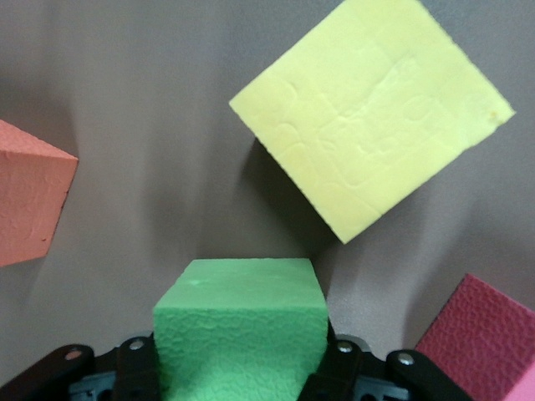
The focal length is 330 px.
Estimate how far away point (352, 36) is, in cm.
9.9
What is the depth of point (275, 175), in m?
0.17
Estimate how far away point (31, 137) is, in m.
0.18
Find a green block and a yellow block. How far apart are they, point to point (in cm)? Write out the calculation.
Green block: pixel (238, 322), depth ≈ 11.2 cm
Yellow block: pixel (377, 117), depth ≈ 10.0 cm
Gap in the image plane ≈ 8.1 cm
Depth gap = 11.2 - 10.0 = 1.2 cm
Distance = √(gap in the image plane² + depth gap²) = √(8.1² + 1.2²) = 8.2 cm
